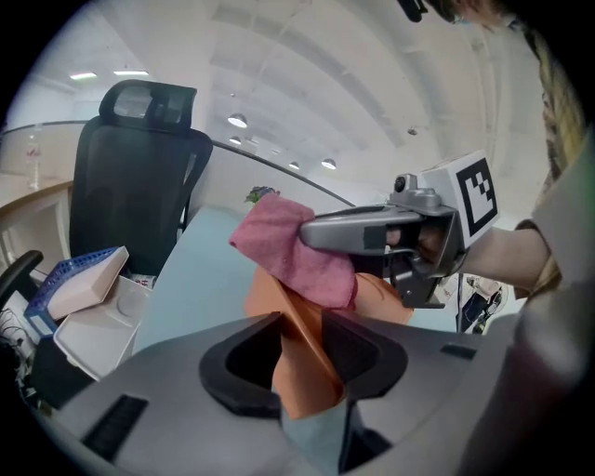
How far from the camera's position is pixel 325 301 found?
0.397 ft

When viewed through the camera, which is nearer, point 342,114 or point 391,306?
point 391,306

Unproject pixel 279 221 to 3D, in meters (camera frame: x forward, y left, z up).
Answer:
(0.122, 0.016, 0.015)

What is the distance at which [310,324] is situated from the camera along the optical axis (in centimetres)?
10.3

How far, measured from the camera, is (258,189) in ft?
1.402

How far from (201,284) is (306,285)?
0.528 feet

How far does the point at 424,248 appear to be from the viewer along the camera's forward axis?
4.01 inches

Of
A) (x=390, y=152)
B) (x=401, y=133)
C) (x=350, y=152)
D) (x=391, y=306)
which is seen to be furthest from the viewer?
(x=350, y=152)

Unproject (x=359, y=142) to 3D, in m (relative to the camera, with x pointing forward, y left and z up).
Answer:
(3.735, -1.948, 3.063)

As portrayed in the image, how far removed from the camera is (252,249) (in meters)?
0.115

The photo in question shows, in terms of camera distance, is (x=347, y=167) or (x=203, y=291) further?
(x=347, y=167)

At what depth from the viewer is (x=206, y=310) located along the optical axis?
0.482 ft

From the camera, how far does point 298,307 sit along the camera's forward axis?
120mm

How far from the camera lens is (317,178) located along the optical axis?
5.272m

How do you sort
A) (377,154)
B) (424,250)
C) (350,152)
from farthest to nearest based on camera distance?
(350,152)
(377,154)
(424,250)

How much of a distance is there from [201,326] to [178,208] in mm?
399

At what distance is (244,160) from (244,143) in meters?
5.296

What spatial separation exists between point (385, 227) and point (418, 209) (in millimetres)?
35

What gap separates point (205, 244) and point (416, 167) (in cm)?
469.4

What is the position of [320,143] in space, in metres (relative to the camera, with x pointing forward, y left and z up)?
(4.449, -0.802, 3.436)

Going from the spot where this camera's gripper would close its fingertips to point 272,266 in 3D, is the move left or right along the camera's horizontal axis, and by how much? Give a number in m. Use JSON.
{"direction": "left", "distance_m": 0.030}

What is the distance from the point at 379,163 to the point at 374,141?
2.279 ft

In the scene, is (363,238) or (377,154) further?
(377,154)

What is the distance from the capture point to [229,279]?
21.6 centimetres

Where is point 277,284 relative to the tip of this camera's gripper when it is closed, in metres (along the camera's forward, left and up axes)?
(0.016, 0.027, 0.011)

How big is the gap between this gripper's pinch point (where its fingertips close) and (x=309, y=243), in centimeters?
5.2

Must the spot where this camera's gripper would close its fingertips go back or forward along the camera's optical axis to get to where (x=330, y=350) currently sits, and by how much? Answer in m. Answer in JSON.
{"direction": "back", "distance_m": 0.029}
